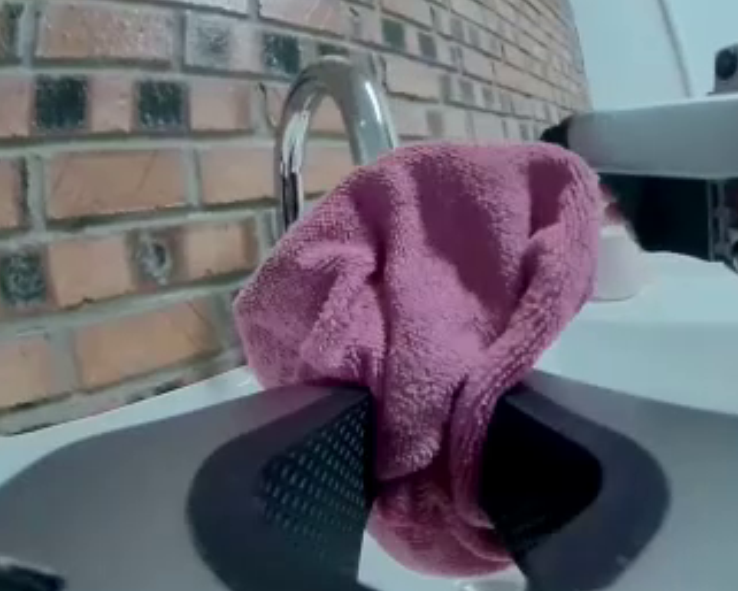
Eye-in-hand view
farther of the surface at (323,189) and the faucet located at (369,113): The surface at (323,189)
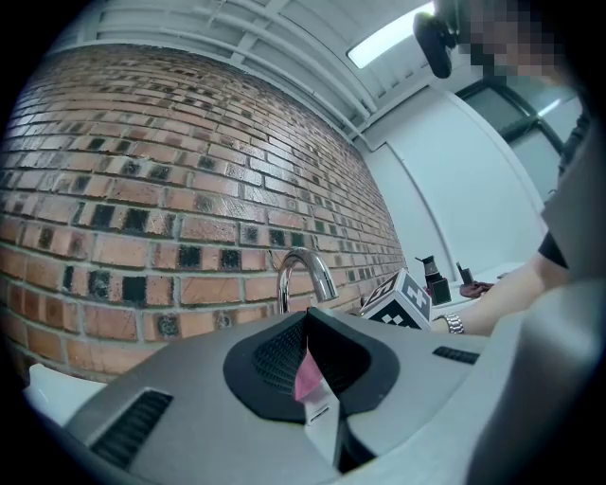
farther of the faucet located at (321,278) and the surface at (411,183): The surface at (411,183)
